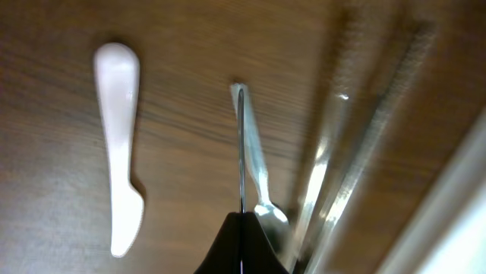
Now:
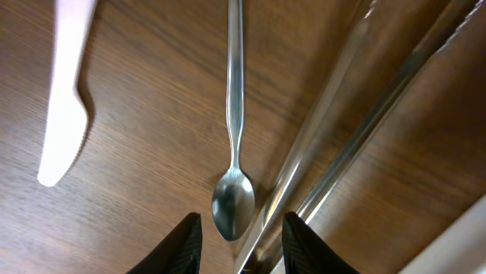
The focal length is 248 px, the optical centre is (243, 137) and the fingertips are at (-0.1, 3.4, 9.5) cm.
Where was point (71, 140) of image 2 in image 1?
[131, 218]
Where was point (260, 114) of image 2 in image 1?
[275, 161]
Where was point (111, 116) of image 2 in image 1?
[160, 192]
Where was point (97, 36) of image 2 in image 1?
[138, 142]
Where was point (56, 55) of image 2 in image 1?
[110, 166]
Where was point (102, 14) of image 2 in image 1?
[138, 126]
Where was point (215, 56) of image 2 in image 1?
[232, 132]
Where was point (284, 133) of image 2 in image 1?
[295, 169]
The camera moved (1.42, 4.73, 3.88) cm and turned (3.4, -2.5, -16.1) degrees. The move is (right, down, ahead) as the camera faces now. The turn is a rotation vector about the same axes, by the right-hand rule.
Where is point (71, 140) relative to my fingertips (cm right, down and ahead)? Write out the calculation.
Same point in image 1: (131, 218)
Lens distortion: small
With the camera's turn undone = (131, 218) rotated by (-3.4, 2.5, 16.1) degrees = (122, 200)
Parallax in y = 200 - 140 = 60 px
Pixels from centre = 200 - 137 = 63 px
Depth = (focal length · move down - pixels from centre · move ahead) / parallax = (248 · 4.73 - 63 · 3.88) / 60 = (1173.04 - 244.44) / 60 = 928.6 / 60 = 15.5 cm
Right of the camera ≈ -11.0 cm
Down from the camera ≈ 0.2 cm
Offset = (right, down, depth) - fingertips = (-11.0, 0.2, 15.5) - (-0.1, 3.4, 9.5) = (-10.9, -3.2, 6.0) cm
Between the fingers? no
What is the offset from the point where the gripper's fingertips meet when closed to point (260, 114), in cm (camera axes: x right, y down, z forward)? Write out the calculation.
Same point in image 1: (275, 161)
Lens distortion: small
With the camera's turn undone = (275, 161) rotated by (-3.4, 2.5, 16.1) degrees = (276, 186)
Parallax in y = 186 - 114 = 72 px
Pixels from centre = 186 - 137 = 49 px
Depth = (focal length · move down - pixels from centre · move ahead) / parallax = (248 · 4.73 - 49 · 3.88) / 72 = (1173.04 - 190.12) / 72 = 982.92 / 72 = 13.7 cm
Right of the camera = (x - centre x) · depth / focal length = (260 - 243) · 13.7 / 248 = 0.9 cm
Down from the camera = (y - centre y) · depth / focal length = (114 - 137) · 13.7 / 248 = -1.3 cm
Offset = (right, down, depth) - fingertips = (0.9, -1.3, 13.7) - (-0.1, 3.4, 9.5) = (1.0, -4.7, 4.2) cm
Between the fingers? no
